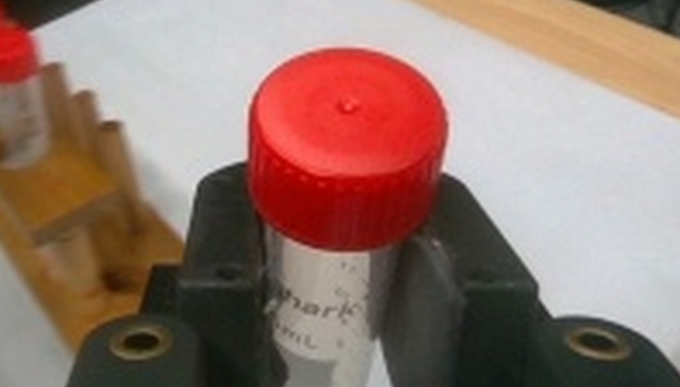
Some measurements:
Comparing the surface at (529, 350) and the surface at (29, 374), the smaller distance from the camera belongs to the surface at (529, 350).
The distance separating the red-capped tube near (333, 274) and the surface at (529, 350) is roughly 2.0 cm.
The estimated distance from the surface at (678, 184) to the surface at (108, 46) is 34.0 cm.
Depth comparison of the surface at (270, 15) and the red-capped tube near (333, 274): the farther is the surface at (270, 15).
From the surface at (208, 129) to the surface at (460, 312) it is 35.3 cm.
